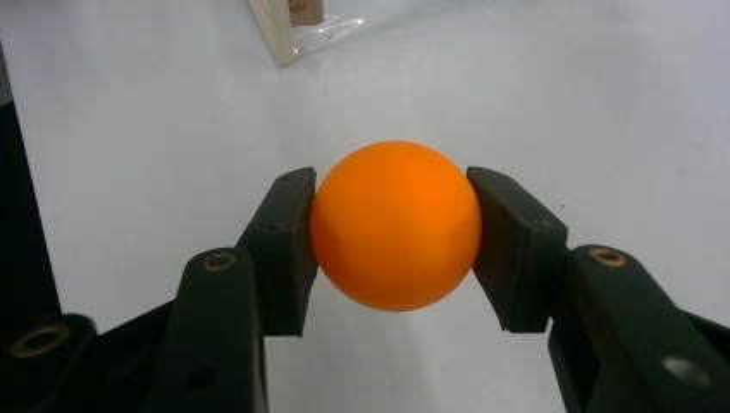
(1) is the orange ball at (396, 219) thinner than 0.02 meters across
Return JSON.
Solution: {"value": false}
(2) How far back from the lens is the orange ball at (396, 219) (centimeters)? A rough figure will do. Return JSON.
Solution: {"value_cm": 9}
